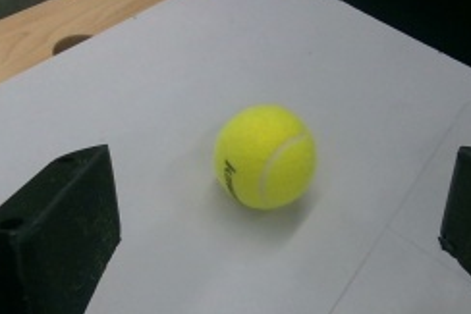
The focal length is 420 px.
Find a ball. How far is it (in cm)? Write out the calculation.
Position in the image: (265, 158)
Edges: (265, 104), (265, 209)
Span in pixels = 209 - 104 = 105 px
Actual span ~ 6.4 cm
Depth = focal length * actual span / span in pixels = 420 * 6.4 / 105 = 25.6 cm
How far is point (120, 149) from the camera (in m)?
0.305
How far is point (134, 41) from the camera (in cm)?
38.2
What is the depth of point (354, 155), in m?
0.339
